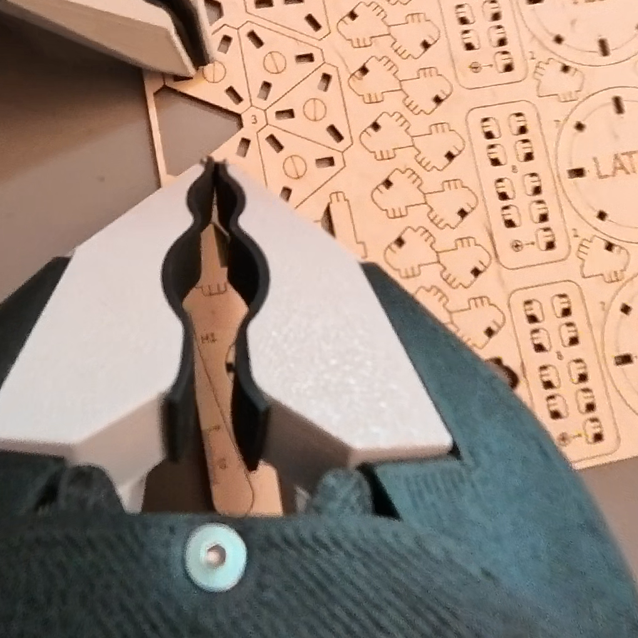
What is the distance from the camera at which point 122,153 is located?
5.62 inches

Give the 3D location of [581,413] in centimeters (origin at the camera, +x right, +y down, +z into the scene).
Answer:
(7.9, 2.5, 19.2)

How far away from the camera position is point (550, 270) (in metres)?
0.185

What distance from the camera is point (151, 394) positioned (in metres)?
0.071

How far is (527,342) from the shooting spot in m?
0.185

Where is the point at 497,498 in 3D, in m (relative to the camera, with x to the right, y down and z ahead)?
(0.019, 0.019, 0.070)

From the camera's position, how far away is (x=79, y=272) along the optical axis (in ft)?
0.277

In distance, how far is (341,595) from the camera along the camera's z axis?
55mm

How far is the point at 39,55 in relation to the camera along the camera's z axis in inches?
5.18

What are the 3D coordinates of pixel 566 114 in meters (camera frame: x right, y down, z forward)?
(0.083, -0.072, 0.182)

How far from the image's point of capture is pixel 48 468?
62mm

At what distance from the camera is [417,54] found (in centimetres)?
16.5
